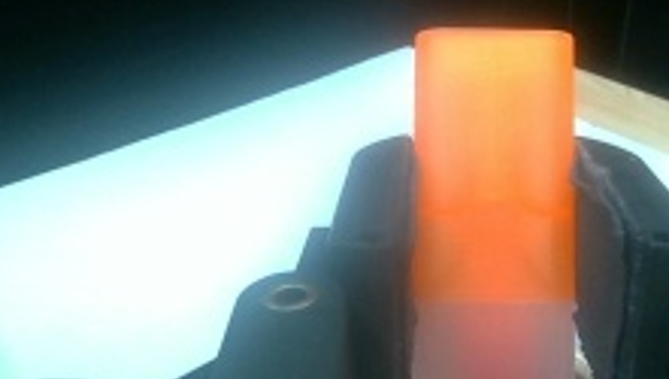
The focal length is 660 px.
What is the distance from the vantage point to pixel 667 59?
4.447 ft

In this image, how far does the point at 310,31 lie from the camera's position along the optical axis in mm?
1213

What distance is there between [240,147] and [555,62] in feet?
1.173

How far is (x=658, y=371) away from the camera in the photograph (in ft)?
0.244

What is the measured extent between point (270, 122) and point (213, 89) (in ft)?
2.372

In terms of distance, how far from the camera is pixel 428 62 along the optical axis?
9.9cm

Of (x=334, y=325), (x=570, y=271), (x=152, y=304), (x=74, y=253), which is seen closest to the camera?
(x=334, y=325)

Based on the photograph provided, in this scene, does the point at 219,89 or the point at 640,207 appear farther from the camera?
the point at 219,89

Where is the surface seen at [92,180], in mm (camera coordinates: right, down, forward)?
(-145, -6, 430)

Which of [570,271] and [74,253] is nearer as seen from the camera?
[570,271]

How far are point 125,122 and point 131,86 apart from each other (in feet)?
0.197

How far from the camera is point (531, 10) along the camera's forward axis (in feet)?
4.535

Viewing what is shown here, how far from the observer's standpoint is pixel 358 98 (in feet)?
1.573

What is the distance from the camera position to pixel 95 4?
1.010 m

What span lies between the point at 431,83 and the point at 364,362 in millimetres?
43

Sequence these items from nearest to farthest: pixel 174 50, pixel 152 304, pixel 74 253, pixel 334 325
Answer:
pixel 334 325 → pixel 152 304 → pixel 74 253 → pixel 174 50

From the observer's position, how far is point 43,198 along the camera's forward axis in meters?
0.419

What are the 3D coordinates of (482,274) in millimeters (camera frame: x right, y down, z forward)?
(22, 12, 94)

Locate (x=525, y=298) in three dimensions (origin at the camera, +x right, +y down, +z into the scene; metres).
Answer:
(0.028, 0.016, 0.093)

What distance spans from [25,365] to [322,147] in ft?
0.661

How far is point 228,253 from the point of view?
1.137 ft

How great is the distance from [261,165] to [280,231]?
74 mm

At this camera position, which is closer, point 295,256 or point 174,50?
point 295,256
